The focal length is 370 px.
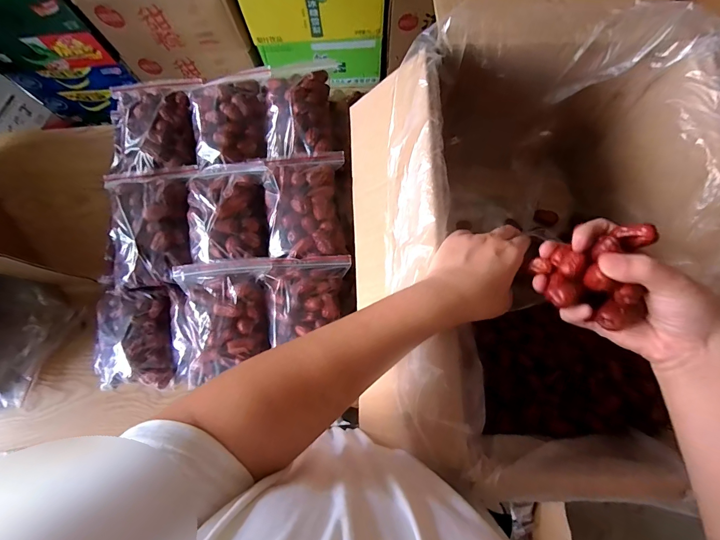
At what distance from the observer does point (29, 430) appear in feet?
2.08

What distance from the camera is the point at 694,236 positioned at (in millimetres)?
401

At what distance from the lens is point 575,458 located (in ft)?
1.14

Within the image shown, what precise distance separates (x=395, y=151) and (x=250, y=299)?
0.26 metres

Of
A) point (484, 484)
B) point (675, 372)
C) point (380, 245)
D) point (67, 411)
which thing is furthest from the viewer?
point (67, 411)

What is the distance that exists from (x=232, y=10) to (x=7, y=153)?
0.69m

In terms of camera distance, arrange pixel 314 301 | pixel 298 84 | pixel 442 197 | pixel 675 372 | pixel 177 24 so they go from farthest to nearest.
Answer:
1. pixel 177 24
2. pixel 298 84
3. pixel 314 301
4. pixel 442 197
5. pixel 675 372

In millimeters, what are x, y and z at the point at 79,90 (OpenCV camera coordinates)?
(-982, -626, 1303)

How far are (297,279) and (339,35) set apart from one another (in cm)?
101.0

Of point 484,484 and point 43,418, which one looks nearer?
point 484,484

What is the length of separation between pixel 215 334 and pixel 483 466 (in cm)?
34.0

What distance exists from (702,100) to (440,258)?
13.17 inches

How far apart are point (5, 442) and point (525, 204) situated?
996mm

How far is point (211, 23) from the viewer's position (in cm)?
108.1

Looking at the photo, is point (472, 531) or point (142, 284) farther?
point (142, 284)

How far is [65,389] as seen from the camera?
62.0cm

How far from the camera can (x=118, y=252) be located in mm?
510

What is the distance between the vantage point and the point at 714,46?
410 millimetres

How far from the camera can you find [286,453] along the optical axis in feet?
0.90

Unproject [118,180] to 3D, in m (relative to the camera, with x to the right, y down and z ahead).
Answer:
(-0.350, -0.129, 0.536)

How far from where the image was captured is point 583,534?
120.3 cm

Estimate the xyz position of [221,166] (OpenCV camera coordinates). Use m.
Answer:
(-0.201, -0.149, 0.536)

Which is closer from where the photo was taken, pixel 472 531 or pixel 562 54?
pixel 472 531
